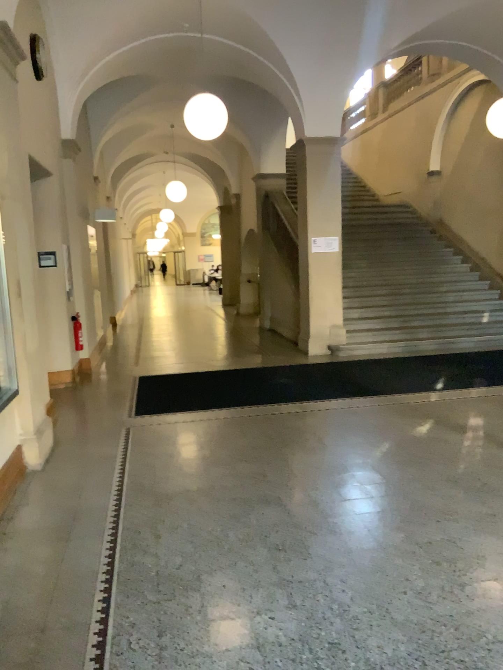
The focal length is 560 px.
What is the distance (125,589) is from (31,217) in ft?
9.94

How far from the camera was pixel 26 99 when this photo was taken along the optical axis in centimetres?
441

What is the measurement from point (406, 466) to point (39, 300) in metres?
3.25

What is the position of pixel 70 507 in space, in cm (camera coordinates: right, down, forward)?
(-115, 115, 358)

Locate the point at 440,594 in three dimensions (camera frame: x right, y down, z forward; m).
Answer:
(0.87, 1.23, 2.57)

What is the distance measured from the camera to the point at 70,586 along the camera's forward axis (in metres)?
2.73

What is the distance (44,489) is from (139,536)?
1069 mm

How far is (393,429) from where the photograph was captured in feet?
16.3

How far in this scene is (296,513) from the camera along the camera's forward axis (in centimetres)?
342

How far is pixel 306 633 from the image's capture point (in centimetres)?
234

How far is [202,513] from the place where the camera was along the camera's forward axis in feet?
11.4

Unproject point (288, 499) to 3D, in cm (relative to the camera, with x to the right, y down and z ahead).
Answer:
(24, 111, 361)

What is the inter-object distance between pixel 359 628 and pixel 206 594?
2.33ft

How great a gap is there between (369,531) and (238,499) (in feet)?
2.92

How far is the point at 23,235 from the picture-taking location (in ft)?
13.9

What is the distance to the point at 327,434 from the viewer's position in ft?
16.2

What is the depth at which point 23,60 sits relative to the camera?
439 cm
